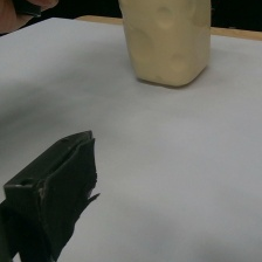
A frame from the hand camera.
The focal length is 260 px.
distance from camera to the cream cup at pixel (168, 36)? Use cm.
around 25.4 centimetres
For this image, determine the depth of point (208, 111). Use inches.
around 9.9 inches
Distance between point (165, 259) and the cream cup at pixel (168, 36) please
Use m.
around 0.202 metres
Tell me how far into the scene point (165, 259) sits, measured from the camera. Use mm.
around 149 millimetres
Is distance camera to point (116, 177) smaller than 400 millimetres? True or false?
true
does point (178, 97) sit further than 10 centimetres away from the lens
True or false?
true
